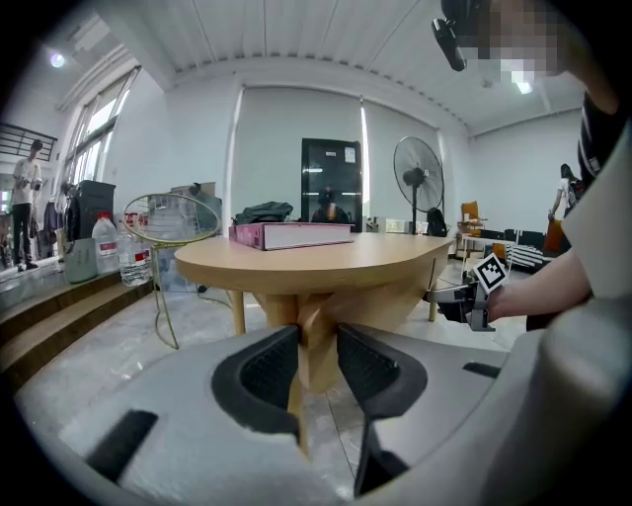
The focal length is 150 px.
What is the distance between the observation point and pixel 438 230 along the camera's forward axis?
6.943 feet

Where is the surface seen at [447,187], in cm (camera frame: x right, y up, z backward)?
(249.6, 121.3, -213.1)

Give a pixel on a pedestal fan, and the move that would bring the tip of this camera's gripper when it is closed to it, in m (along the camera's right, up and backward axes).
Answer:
(418,179), offset (1.031, 0.785, -1.138)

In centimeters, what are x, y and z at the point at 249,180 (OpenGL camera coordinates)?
(-79.3, 85.2, -159.9)

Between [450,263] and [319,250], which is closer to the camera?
[319,250]

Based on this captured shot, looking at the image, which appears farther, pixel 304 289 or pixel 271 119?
pixel 271 119

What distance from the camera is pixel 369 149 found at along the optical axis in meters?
1.836

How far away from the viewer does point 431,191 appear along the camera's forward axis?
1.271 metres

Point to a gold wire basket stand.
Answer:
(175,219)

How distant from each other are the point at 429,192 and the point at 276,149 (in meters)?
1.818

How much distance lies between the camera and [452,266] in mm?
1704

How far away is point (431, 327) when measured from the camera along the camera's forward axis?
604 millimetres

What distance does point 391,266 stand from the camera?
0.103m

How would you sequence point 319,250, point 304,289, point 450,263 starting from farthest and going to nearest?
1. point 450,263
2. point 319,250
3. point 304,289

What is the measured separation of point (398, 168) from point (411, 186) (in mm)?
226

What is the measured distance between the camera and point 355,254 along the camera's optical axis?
0.137 meters

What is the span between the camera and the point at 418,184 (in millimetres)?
1276

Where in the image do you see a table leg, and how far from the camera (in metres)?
(313, 325), 0.095 metres

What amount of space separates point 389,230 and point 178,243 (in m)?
2.392

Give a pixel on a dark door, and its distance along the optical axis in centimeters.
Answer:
[332,179], 87.0 centimeters

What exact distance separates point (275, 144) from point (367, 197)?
1400mm
